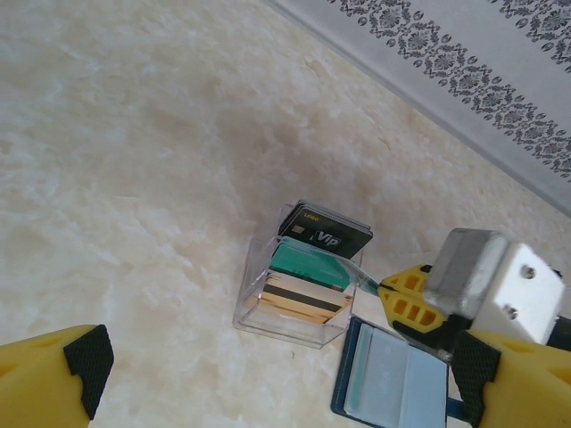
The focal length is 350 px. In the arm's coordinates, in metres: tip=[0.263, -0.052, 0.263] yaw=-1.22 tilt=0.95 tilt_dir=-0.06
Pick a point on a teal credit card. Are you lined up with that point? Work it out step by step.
Teal credit card: pixel (296, 259)
Where the gripper would land if it went straight down: (137, 354)
Offset right in the image ≈ 0.122 m
Offset up in the image ≈ 0.087 m
Image right, in the arm's axes = (cos(yaw), sin(yaw)) = (cos(-1.22), sin(-1.22)) = (0.344, -0.939)
Image up, in the arm's axes = (-sin(yaw), cos(yaw)) = (0.939, 0.344)
Move = offset right × image right + offset up × image up = 0.122 × (0.344, -0.939) + 0.087 × (0.939, 0.344) = (0.124, -0.085) m
New position = tip + move = (0.263, -0.052) + (0.124, -0.085) = (0.387, -0.137) m
Distance to move = √(0.124² + (-0.085)²) = 0.150 m
Lined up (within 0.02 m)? 0.150 ≥ 0.02, so no
